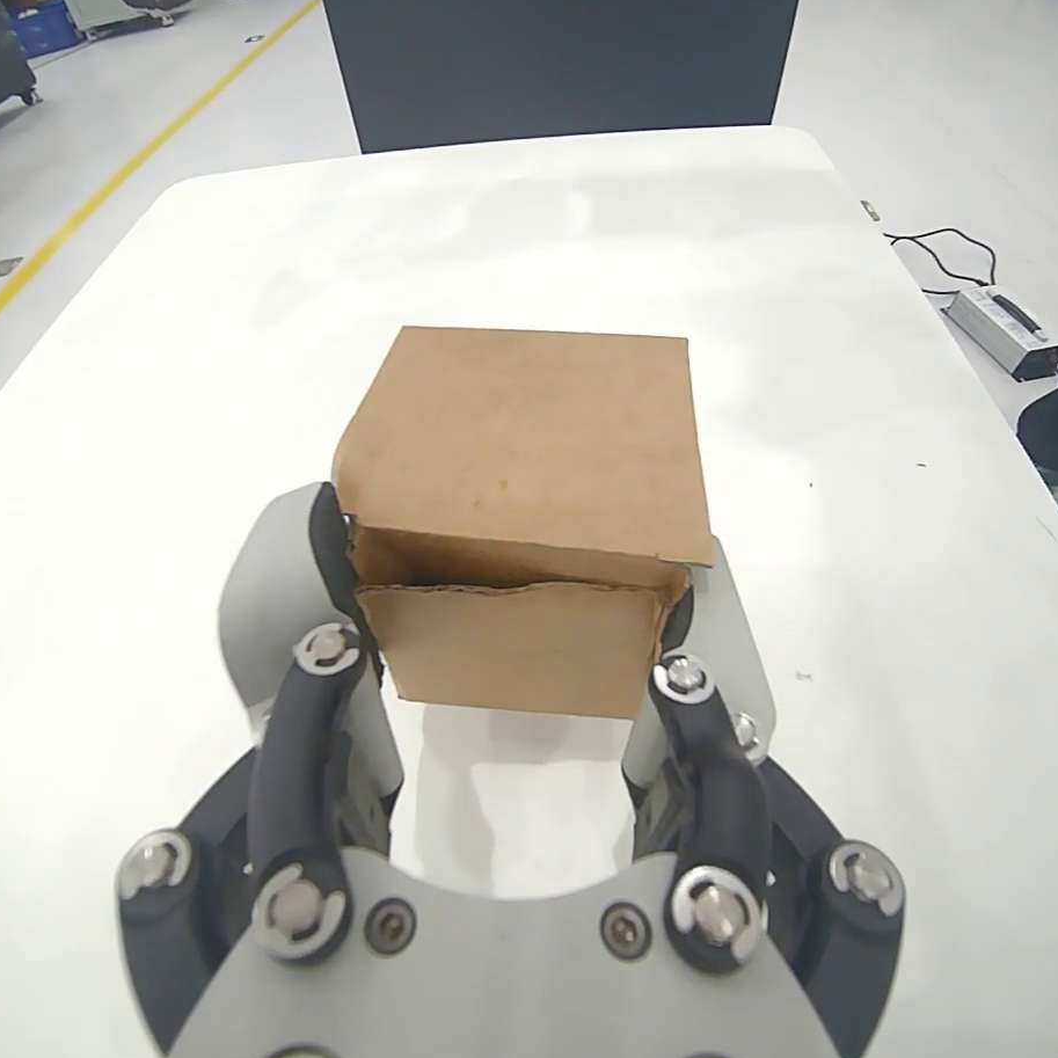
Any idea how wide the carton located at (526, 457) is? Roughly 7.1 centimetres
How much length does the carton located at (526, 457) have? Roughly 10.3 centimetres
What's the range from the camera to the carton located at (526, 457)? Roughly 11.9 centimetres
